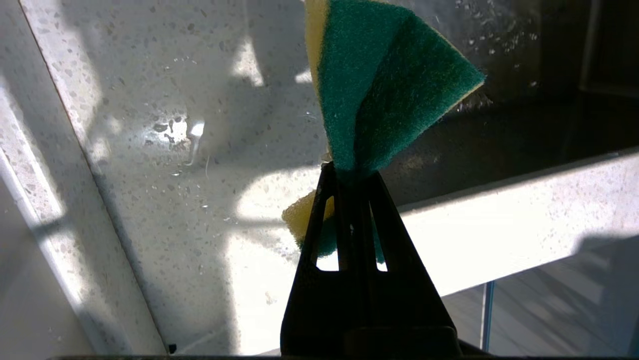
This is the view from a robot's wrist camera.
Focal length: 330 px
- Can you tell how far the surface at x=171, y=312 is from the camera, in inches?
= 9.6
- what depth is the surface at x=121, y=94 at
Answer in inches.
= 7.4
- camera to the surface at x=615, y=38 distance pls
Answer in inches.
= 18.2
